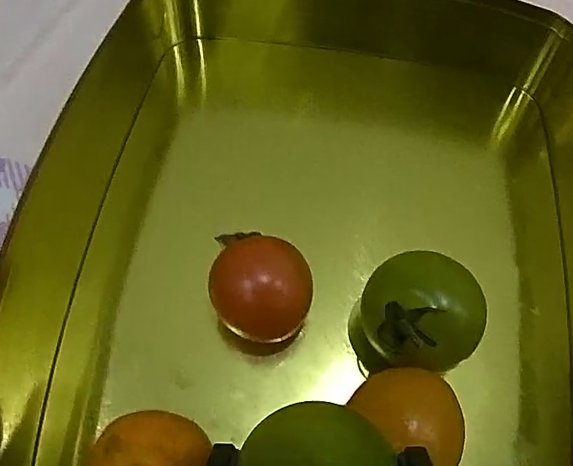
Where in the image do you see a tin, and how far from the camera (in cm)?
x=62, y=226, 15.2cm
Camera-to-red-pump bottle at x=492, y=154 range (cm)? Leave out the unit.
Red-pump bottle not visible.
